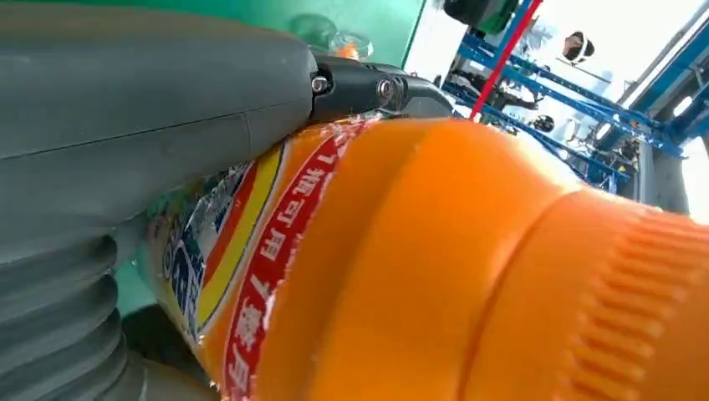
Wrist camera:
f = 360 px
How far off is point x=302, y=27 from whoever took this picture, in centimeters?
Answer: 42.5 centimeters
